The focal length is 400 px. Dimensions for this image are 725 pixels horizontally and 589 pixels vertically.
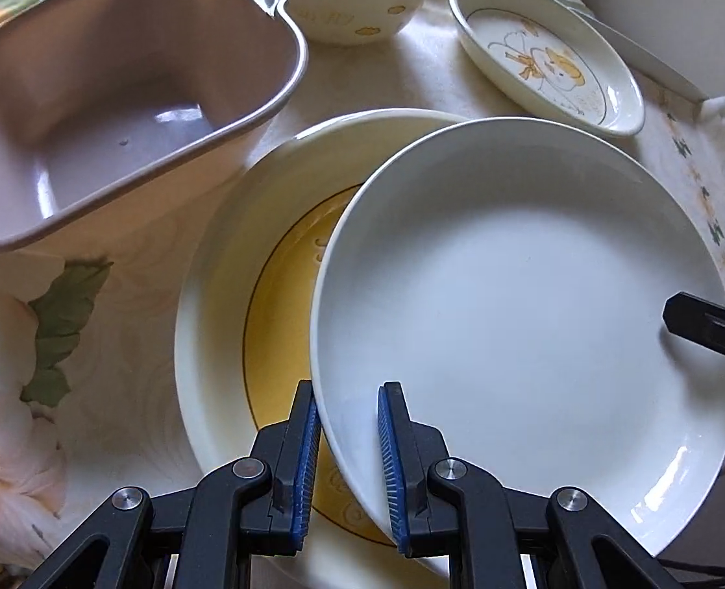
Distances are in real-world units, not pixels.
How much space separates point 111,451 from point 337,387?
90 mm

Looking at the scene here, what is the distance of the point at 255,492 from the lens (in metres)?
0.072

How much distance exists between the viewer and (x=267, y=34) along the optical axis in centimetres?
13.1

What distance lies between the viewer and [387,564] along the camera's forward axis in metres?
0.101

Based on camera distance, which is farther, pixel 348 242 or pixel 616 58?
pixel 616 58

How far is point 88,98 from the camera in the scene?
0.158 m

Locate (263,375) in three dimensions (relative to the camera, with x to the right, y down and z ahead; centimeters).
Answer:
(-3.5, 2.9, 13.7)

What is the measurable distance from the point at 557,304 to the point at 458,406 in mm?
61

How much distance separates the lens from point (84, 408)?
0.393 ft

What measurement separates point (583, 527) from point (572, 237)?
132 mm

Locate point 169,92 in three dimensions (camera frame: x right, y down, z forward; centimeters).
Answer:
(-10.0, -10.5, 17.1)

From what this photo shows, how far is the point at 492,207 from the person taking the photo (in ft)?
0.508

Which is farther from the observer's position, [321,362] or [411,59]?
[411,59]

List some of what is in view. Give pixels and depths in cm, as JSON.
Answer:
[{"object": "yellow plate", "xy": [279, 310], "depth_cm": 14.7}, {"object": "pink bowl", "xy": [118, 102], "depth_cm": 16.3}, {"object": "plain white plate", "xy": [520, 317], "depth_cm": 14.6}, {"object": "bigger cream plate", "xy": [235, 310], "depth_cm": 13.4}, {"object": "small plate", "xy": [552, 57], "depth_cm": 26.1}]

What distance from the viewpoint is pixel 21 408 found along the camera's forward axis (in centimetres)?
11.1

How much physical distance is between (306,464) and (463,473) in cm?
3.5

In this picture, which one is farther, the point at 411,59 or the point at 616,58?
the point at 616,58

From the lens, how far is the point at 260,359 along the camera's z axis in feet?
0.457
